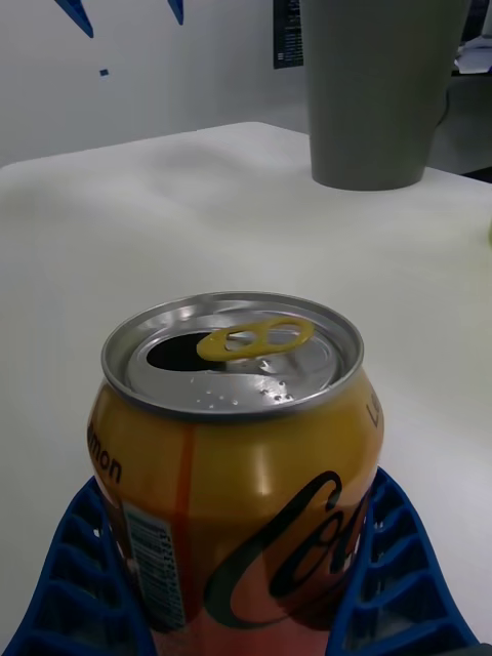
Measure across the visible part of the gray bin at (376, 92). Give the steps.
True size ≈ 16.5 cm
Edge pixels: (308, 95), (443, 95)
Apparent size = 443 - 308 = 135 px
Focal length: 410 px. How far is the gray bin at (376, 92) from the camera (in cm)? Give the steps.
Distance from the camera = focal length * true size / apparent size = 410 * 16.5 / 135 = 50.1 cm
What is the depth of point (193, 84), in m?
1.268
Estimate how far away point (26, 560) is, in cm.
17.4
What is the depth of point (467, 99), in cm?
176.4
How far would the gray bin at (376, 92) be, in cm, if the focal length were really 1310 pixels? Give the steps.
Distance from the camera = focal length * true size / apparent size = 1310 * 16.5 / 135 = 160.1 cm
